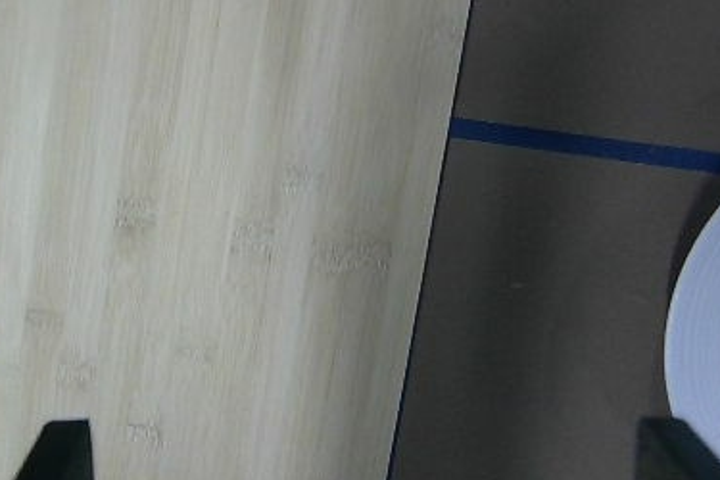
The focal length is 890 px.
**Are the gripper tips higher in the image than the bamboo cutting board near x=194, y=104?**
no

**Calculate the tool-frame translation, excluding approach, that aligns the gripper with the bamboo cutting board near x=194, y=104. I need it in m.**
left 0.056 metres; up 0.038 metres

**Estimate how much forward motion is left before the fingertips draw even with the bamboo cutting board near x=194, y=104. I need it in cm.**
about 26.1 centimetres

